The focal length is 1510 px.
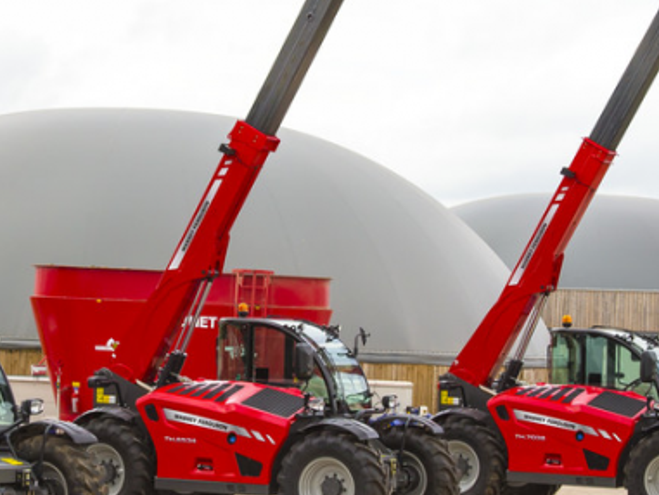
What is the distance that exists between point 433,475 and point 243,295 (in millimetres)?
7873

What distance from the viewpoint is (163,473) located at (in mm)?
17192

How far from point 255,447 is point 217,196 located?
3.44 meters

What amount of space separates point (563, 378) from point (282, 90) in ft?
17.9

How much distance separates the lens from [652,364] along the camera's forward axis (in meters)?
19.7

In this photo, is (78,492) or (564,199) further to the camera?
(564,199)

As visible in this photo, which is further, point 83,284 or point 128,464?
point 83,284

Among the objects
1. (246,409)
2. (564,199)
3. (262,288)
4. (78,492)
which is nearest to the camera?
(78,492)

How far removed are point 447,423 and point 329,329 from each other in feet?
8.18

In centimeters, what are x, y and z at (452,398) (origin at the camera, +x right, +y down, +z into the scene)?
(171, 210, 2101)

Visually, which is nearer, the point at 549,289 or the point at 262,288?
the point at 549,289

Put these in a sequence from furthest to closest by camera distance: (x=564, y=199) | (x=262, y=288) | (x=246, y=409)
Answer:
1. (x=262, y=288)
2. (x=564, y=199)
3. (x=246, y=409)

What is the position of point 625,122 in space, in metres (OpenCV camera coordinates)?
(3.97, -1.68, 20.24)

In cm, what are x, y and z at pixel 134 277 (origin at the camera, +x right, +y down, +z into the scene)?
(-300, 46, 2315)

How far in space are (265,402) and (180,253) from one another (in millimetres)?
2673

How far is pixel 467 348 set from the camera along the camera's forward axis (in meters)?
20.8

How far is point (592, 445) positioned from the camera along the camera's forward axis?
62.7ft

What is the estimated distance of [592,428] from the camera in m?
19.1

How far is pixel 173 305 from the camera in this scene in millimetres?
18564

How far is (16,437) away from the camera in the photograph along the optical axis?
14.3 meters

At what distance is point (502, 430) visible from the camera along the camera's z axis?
19780 mm

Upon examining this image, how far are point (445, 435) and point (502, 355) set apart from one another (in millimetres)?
1950

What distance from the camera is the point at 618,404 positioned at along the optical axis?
19241 mm
